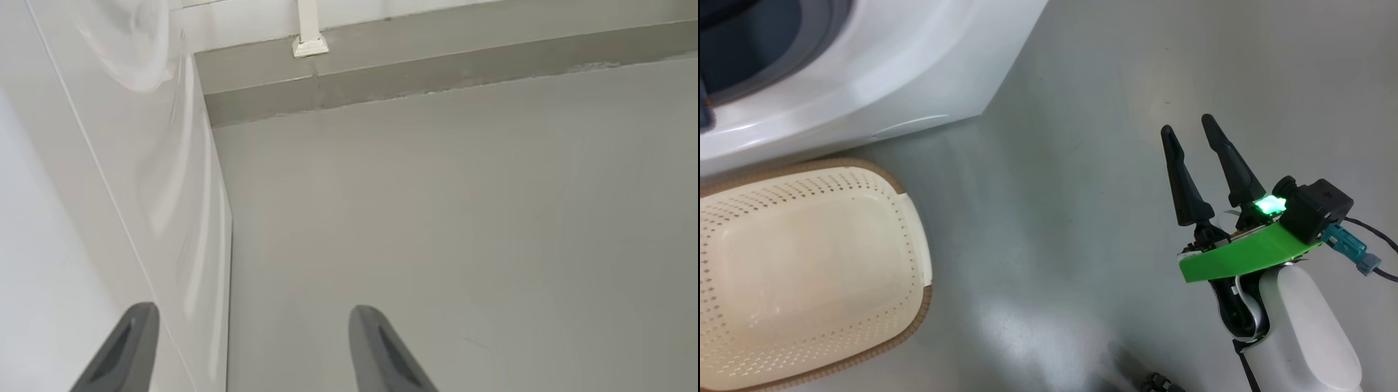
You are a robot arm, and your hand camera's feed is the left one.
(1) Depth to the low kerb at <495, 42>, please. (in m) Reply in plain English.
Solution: The distance between the lens and the low kerb at <495, 42> is 0.94 m.
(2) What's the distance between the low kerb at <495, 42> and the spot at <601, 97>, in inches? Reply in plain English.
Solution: Taking depth into account, the low kerb at <495, 42> and the spot at <601, 97> are 8 in apart.
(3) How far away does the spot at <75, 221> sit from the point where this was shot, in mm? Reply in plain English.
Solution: Relative to the camera, the spot at <75, 221> sits at a depth of 189 mm.
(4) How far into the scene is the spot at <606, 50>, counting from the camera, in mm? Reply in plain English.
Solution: The distance from the camera to the spot at <606, 50> is 975 mm.
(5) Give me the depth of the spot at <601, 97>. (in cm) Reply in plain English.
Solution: The spot at <601, 97> appears at a camera distance of 91 cm.
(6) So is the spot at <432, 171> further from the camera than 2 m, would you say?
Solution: No
